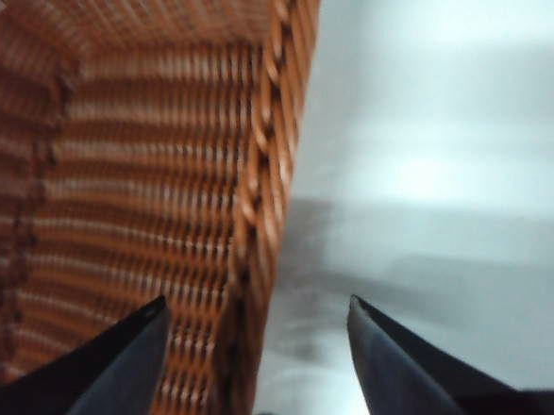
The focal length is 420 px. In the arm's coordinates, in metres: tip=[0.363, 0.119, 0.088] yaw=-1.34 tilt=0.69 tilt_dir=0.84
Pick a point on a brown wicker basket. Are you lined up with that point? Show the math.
Brown wicker basket: at (125, 129)
Where the gripper would land if it went straight down: (322, 319)
Error right in the image ≈ -0.097 m
Error up in the image ≈ 0.093 m
Image right, in the arm's axes = (cos(yaw), sin(yaw)) = (cos(-1.34), sin(-1.34)) = (0.229, -0.973)
Image up, in the arm's axes = (-sin(yaw), cos(yaw)) = (0.973, 0.229)
Move = error right × image right + error up × image up = -0.097 × (0.229, -0.973) + 0.093 × (0.973, 0.229) = (0.068, 0.116) m
New position = tip + move = (0.363, 0.119) + (0.068, 0.116) = (0.431, 0.235) m
Distance to move = √(0.068² + 0.116²) = 0.134 m
Lined up (within 0.02 m)? 0.134 ≥ 0.02, so no
